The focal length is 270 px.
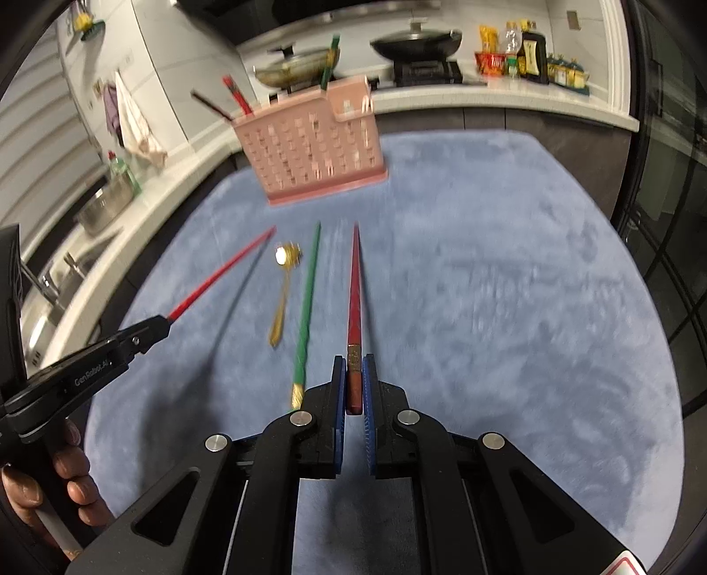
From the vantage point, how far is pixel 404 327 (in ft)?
0.69

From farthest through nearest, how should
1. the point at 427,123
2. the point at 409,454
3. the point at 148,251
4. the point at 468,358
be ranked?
the point at 427,123 > the point at 148,251 > the point at 468,358 > the point at 409,454

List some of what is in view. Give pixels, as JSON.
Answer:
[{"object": "dark red chopstick", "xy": [355, 288]}]

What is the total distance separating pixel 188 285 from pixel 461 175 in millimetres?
400

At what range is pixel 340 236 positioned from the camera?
0.987 feet

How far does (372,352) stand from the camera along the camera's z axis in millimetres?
204

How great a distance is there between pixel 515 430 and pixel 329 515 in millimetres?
132

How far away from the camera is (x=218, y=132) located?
77.4cm

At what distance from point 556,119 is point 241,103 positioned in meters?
0.78

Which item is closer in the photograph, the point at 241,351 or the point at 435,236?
the point at 241,351

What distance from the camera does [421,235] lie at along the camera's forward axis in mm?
271

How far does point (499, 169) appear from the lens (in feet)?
1.06

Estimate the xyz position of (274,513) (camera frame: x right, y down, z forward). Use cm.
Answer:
(-1.6, 4.2, 4.0)

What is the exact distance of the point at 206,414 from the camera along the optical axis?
200 millimetres

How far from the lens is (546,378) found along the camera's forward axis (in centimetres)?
15.2

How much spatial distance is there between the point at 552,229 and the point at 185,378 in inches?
16.25

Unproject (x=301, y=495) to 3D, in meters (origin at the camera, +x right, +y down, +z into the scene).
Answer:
(-0.036, 0.133, 0.146)

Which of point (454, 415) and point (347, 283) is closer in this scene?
point (454, 415)
